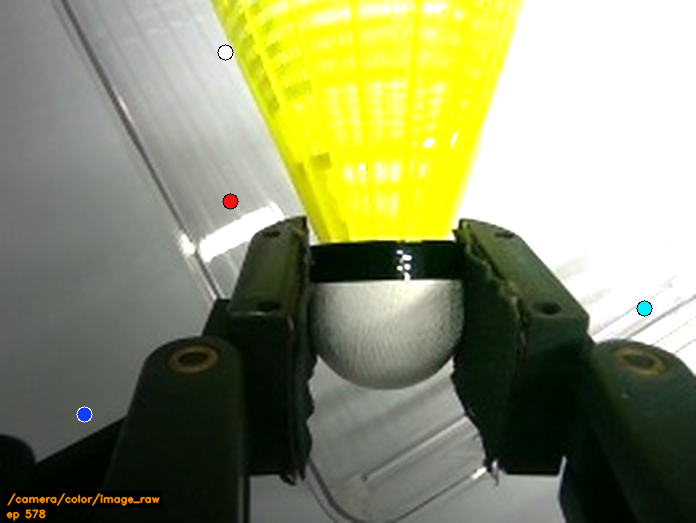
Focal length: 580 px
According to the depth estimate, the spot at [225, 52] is 0.221m from the camera.
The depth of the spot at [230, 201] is 0.203m.
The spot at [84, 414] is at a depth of 0.179m.
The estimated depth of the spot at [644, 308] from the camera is 0.204m.
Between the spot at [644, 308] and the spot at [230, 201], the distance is 0.149m.
